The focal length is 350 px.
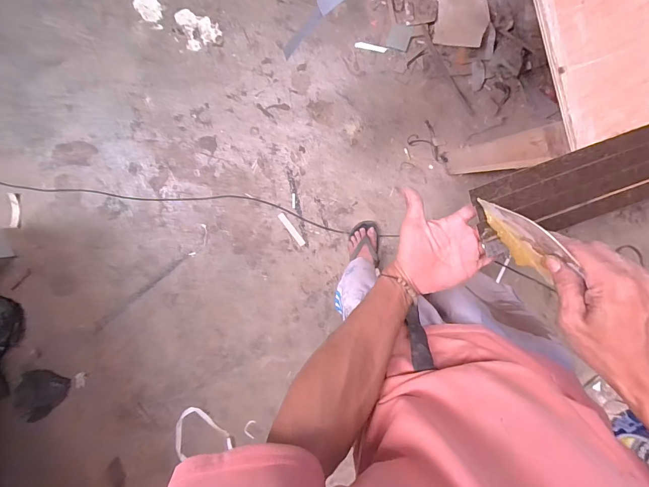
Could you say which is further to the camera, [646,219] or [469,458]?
[646,219]

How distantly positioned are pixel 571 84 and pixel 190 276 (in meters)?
1.243

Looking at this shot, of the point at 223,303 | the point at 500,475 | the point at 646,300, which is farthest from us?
the point at 223,303

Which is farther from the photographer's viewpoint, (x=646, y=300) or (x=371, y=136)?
(x=371, y=136)

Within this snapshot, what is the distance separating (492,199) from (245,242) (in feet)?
3.305

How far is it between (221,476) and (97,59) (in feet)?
4.772

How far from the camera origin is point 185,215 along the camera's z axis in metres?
1.290

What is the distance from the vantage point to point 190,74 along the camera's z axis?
124.0cm

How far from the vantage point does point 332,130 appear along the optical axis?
1252mm

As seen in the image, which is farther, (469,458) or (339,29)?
(339,29)

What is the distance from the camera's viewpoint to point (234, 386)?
1.346m

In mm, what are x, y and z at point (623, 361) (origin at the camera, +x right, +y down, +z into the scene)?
(250, 98, 291)

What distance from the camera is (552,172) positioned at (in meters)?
0.429

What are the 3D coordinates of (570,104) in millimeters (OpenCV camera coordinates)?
(298, -169, 423)

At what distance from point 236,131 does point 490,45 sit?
90.7cm

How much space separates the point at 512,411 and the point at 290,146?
110.7cm

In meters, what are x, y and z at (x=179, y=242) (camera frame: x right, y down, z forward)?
(-0.564, -0.003, 1.352)

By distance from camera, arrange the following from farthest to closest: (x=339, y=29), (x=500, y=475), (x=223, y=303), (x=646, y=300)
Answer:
(x=223, y=303), (x=339, y=29), (x=646, y=300), (x=500, y=475)

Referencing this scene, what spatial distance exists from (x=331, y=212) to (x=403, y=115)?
1.419ft

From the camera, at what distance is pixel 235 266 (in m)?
1.319

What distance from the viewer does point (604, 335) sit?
29.4cm

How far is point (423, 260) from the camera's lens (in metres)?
0.456

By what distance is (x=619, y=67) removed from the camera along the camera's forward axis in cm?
41.4
